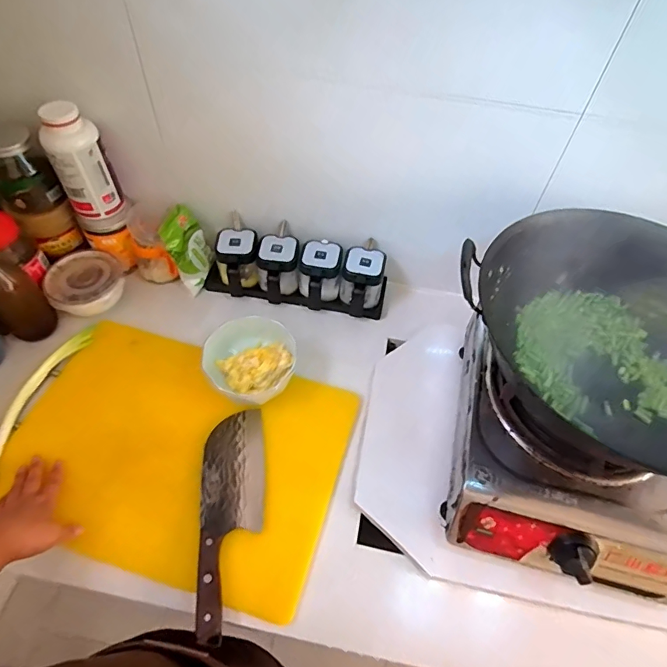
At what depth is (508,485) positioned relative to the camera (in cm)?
55.3

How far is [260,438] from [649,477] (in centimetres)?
51.2

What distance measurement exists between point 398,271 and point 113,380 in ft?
1.73

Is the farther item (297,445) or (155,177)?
(155,177)

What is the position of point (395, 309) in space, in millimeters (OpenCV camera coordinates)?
(114, -44, 848)

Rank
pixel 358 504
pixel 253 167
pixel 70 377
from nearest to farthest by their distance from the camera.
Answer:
pixel 358 504
pixel 70 377
pixel 253 167

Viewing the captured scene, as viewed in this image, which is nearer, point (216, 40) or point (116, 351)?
point (216, 40)

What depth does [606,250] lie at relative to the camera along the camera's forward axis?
1.860 feet

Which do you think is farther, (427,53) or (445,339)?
(445,339)

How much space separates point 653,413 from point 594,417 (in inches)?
2.96

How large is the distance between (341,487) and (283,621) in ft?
0.58

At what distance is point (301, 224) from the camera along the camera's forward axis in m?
0.83

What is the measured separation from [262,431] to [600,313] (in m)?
0.52

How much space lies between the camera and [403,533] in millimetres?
624

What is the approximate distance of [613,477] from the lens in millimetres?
561

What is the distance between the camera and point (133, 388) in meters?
0.74

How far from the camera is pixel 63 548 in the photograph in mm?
577

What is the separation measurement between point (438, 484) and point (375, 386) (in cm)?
18.0

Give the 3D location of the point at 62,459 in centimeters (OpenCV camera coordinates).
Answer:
(-39.1, 18.1, 66.4)

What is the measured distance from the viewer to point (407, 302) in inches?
33.58

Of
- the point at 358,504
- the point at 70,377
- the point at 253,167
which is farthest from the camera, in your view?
the point at 253,167

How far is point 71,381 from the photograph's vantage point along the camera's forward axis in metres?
0.73

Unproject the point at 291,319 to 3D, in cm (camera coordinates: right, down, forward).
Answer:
(-7.7, -2.6, 84.5)
